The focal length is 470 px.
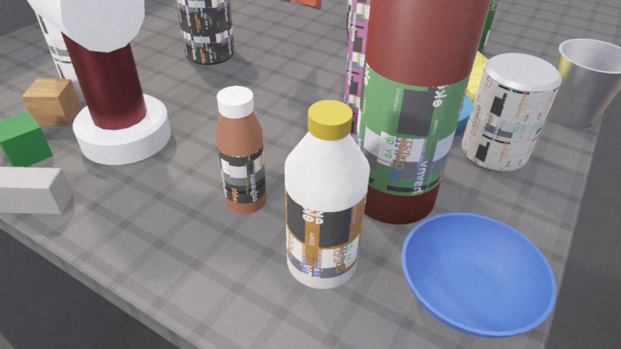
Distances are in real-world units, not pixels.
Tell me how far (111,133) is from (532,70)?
1.448 feet

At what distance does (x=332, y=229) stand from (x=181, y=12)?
43.7 cm

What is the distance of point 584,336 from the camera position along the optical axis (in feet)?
4.102

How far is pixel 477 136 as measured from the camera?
0.505 metres

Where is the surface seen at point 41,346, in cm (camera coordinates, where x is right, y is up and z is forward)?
(-60.9, -39.0, 105.6)

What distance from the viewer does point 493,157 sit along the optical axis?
19.84 inches

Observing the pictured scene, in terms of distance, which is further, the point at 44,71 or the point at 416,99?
the point at 44,71

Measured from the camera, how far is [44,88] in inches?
21.82

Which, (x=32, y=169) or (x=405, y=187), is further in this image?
(x=32, y=169)

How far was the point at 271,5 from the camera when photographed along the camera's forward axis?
85.2cm

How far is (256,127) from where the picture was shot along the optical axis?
1.353 ft

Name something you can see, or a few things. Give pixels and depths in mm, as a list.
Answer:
- cube (23,140): 494 mm
- block (52,102): 545 mm
- bottle (240,151): 411 mm
- can (509,111): 464 mm

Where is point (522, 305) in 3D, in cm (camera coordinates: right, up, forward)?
(17.2, -10.6, 38.0)

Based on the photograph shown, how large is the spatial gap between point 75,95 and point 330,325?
43.2 cm

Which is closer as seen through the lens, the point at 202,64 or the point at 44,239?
the point at 44,239

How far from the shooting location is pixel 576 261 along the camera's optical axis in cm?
143.9

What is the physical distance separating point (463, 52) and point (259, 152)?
0.631 ft

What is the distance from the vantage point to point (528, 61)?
0.480 metres
